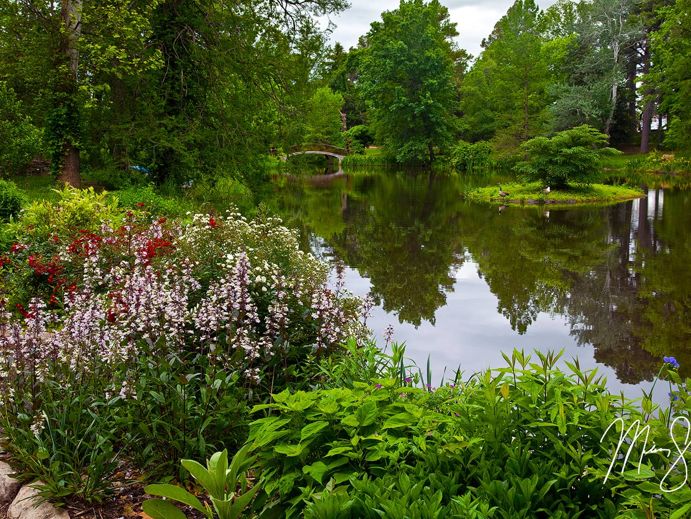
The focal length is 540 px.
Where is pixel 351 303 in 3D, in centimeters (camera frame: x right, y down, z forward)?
(5, 40, 494)

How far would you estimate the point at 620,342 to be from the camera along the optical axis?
6805 mm

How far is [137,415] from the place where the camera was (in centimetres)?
309

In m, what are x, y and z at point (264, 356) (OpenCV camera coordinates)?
(-0.54, 0.65, 3.63)

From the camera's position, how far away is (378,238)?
47.2ft

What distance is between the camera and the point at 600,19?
4226 cm

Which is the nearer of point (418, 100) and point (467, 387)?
point (467, 387)

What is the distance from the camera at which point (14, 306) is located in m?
6.29

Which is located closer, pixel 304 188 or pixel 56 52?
pixel 56 52

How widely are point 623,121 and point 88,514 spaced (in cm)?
4924

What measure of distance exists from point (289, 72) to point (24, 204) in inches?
377

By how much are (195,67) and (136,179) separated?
3709mm

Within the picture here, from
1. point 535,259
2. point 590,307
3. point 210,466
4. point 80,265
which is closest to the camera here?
point 210,466

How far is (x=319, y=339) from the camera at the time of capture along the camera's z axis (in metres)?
3.82

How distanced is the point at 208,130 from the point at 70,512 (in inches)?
547

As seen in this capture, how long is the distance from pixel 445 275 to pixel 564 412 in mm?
8465

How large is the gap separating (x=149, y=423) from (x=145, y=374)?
283 mm

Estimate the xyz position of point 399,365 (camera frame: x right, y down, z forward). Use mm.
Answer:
(463, 907, 4622)

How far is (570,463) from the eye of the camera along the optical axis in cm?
195

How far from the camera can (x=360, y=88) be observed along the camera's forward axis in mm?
49698

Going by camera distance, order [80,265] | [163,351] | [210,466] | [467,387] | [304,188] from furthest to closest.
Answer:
[304,188] > [80,265] > [163,351] > [467,387] > [210,466]

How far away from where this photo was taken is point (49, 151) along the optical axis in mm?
13343
